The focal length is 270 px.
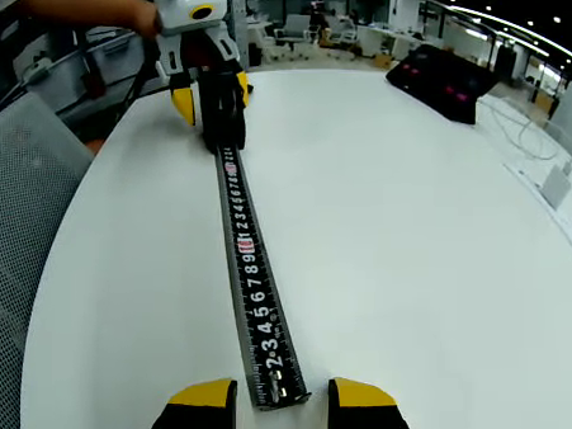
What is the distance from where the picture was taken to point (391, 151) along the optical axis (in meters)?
0.290

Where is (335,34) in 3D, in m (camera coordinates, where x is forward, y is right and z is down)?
(4.054, 0.895, -3.299)

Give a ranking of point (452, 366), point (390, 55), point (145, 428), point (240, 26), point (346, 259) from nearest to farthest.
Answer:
point (145, 428) → point (452, 366) → point (346, 259) → point (240, 26) → point (390, 55)

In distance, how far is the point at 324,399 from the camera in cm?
11.1

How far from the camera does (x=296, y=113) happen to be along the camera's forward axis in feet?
1.223

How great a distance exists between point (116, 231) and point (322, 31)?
524.4 centimetres

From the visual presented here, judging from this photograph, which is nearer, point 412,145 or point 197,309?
point 197,309

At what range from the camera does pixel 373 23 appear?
3.805 meters

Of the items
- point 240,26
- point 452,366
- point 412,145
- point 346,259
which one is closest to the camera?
point 452,366

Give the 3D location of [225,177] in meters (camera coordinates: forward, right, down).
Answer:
(0.237, -0.055, -0.034)

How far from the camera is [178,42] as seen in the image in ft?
0.907

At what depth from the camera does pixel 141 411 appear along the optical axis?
100mm

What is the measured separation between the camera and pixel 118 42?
0.896 metres

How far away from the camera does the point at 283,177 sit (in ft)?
0.829

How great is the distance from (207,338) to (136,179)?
209 millimetres

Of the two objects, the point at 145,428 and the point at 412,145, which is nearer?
the point at 145,428

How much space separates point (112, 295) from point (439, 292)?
0.222m

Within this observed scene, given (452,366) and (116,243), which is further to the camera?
(116,243)

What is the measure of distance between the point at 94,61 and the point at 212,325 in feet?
4.688

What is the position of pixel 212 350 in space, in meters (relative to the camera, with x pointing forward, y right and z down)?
(0.129, -0.040, 0.073)

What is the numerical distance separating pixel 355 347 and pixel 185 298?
0.344 ft

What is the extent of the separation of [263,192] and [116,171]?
7.77 inches

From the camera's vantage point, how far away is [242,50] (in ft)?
3.103
